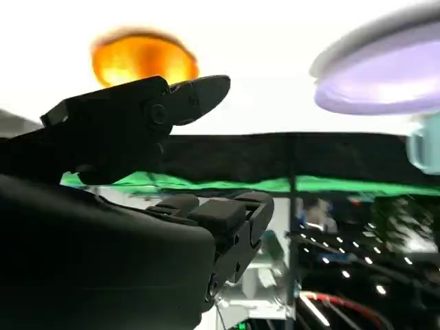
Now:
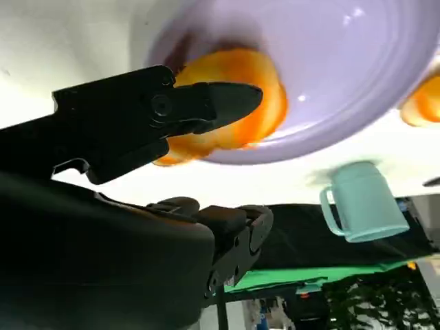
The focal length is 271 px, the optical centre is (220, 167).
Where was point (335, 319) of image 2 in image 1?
[376, 226]
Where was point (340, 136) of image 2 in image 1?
out of view
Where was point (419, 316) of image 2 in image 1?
out of view
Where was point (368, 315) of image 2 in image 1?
[408, 228]
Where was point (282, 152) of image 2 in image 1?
[392, 105]
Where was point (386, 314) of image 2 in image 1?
[429, 231]
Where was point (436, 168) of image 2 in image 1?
out of view
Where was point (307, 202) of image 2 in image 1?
[391, 132]
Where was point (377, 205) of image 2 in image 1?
out of view
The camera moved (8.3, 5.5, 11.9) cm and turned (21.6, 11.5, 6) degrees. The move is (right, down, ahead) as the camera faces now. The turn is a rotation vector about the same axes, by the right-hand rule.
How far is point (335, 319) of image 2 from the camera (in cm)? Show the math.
Match in image 1: (376, 226)
Lens distortion: small
With the camera's turn undone = (376, 226) rotated by (-21.6, -11.5, -6) degrees = (338, 320)
Disparity in x = 338 - 335 = 3 px, too small to triangulate
Depth by eye ≈ 354.3 cm
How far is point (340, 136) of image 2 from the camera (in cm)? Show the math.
Match in image 1: out of view, so can't triangulate
Depth by eye ≈ 25.2 cm
